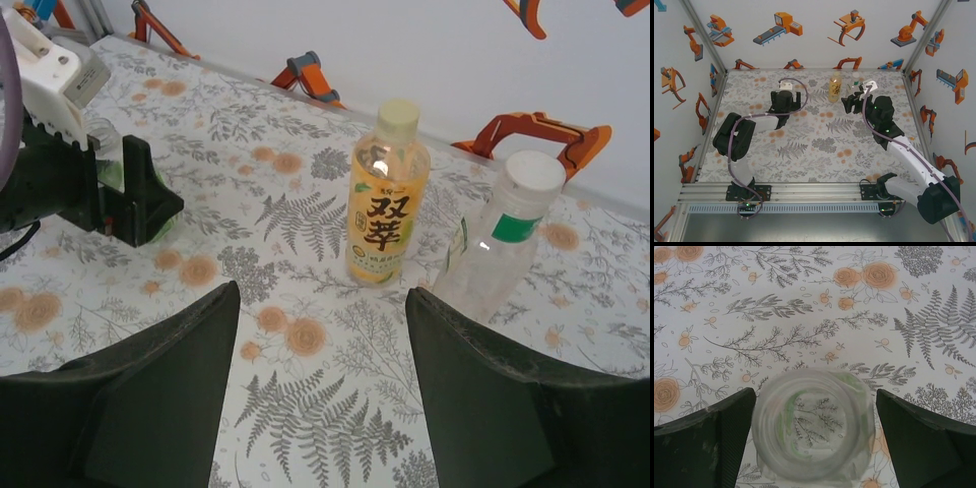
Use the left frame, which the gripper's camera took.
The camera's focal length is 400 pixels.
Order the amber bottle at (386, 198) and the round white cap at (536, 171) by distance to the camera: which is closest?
round white cap
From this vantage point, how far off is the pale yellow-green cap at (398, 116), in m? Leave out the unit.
0.279
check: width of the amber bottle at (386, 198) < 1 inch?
no
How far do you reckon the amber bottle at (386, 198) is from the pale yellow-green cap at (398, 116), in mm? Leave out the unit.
65
